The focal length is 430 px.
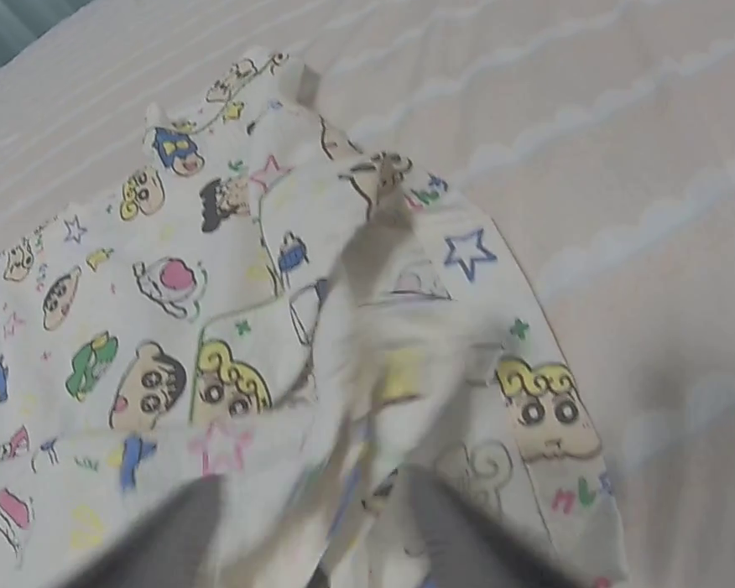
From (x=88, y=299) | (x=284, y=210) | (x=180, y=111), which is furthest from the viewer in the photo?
(x=180, y=111)

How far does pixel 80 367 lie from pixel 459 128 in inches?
10.92

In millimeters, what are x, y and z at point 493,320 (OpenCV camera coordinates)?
(52, 11, 179)

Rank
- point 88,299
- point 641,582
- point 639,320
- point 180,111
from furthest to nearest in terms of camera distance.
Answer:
point 180,111 → point 88,299 → point 639,320 → point 641,582

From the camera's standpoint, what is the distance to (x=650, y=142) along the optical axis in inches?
7.99

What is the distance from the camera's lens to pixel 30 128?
0.495 meters

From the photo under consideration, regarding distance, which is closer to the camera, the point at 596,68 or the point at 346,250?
the point at 346,250

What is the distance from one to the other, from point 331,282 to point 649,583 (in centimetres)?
17.1

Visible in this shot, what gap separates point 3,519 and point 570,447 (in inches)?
11.39

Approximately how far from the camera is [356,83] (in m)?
0.294

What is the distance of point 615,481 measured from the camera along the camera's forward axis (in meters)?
0.146

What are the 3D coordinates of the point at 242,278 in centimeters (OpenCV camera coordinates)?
(-6.7, -0.8, 22.9)

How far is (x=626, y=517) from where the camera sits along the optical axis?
140 mm

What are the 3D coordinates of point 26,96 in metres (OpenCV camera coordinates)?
(-0.635, -0.367, 0.609)

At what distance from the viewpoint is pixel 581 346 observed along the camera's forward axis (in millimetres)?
170

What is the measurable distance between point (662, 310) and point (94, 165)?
0.452 metres

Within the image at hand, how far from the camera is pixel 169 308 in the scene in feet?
0.777

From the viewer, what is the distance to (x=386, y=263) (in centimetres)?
21.4

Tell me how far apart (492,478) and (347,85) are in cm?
26.8

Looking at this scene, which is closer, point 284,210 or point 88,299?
point 284,210

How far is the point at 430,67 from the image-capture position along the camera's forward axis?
27.8cm

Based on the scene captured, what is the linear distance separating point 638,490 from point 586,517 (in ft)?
0.072

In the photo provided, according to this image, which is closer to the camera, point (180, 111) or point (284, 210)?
point (284, 210)
